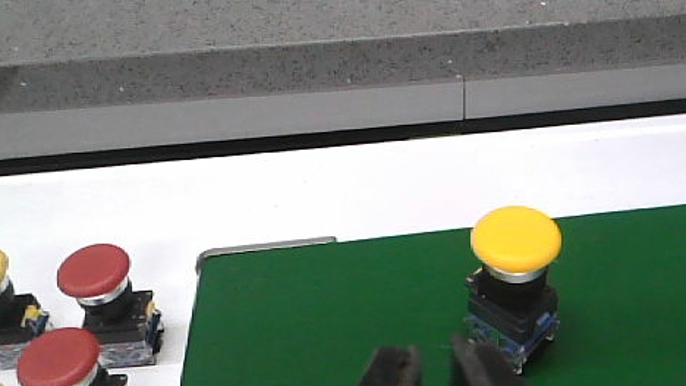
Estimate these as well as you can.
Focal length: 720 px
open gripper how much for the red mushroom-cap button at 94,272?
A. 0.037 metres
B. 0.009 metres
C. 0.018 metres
A. 0.037 metres
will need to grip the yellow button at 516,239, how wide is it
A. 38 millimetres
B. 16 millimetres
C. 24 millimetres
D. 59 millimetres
A. 38 millimetres
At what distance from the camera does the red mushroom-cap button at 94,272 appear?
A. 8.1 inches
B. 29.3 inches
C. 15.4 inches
C. 15.4 inches
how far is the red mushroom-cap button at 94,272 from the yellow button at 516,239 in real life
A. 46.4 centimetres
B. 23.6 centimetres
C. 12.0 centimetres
B. 23.6 centimetres
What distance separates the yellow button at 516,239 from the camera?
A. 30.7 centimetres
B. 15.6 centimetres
A. 30.7 centimetres
